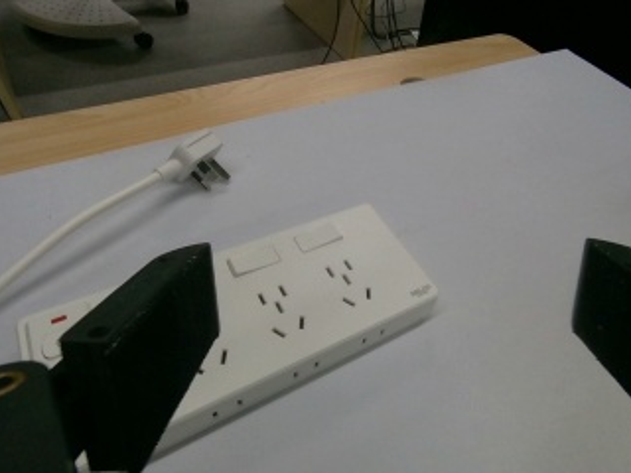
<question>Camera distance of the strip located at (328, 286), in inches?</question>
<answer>10 inches</answer>
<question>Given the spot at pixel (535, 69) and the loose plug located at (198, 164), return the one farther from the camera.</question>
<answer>the spot at pixel (535, 69)</answer>
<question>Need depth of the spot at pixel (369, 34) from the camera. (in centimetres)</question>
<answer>175 centimetres</answer>
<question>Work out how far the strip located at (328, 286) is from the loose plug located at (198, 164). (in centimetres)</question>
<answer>14 centimetres</answer>
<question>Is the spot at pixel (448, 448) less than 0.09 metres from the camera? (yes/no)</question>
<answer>no</answer>
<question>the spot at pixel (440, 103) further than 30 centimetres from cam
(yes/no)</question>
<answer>yes</answer>
